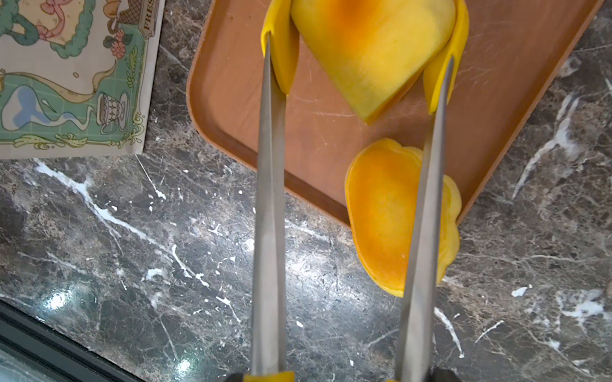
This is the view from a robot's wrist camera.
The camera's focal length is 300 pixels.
The point at [112, 209] appears at a camera distance of 11.8 inches.
In camera coordinates, the point at [307, 173] has a depth of 9.3 inches.
From where the picture was taken, the point at [239, 52] is about 9.4 inches away.
